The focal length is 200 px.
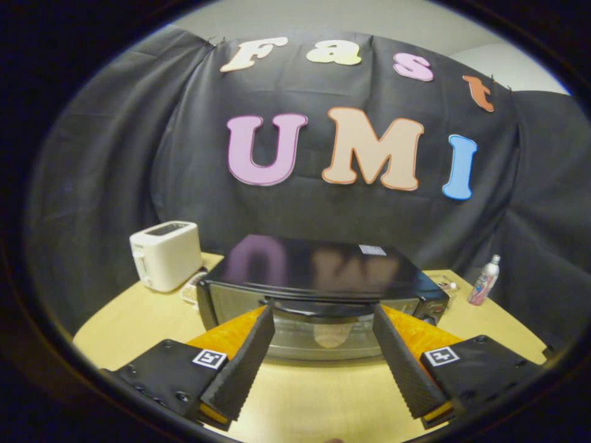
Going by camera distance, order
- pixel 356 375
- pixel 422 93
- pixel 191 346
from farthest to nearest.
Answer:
pixel 422 93 → pixel 356 375 → pixel 191 346

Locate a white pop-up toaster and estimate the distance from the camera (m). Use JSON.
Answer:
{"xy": [166, 255], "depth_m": 0.421}

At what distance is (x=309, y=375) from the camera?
9.53 inches

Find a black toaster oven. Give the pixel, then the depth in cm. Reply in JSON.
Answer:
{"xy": [311, 264], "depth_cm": 30.4}

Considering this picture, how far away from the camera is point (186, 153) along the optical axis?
674mm

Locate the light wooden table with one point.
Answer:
(132, 320)

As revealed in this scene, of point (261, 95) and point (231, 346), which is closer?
point (231, 346)

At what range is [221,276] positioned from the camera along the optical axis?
23.7cm

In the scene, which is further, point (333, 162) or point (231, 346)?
point (333, 162)

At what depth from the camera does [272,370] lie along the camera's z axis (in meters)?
0.249

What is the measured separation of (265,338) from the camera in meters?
0.114

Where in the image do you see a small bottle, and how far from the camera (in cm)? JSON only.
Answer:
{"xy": [484, 281], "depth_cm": 36.1}

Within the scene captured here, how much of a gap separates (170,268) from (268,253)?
305 millimetres

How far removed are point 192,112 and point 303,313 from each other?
0.889 metres

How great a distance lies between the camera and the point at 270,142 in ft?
2.089

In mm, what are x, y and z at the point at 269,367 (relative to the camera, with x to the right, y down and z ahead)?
(-59, 283, 256)

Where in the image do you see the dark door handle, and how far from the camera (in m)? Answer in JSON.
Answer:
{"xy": [323, 305], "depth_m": 0.201}

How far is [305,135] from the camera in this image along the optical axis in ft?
2.024

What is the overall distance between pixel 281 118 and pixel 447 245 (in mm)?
841

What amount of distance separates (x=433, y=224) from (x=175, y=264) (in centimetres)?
85.8

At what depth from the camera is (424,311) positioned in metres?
0.196

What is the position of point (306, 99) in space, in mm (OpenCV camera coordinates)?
(17, -491, 589)
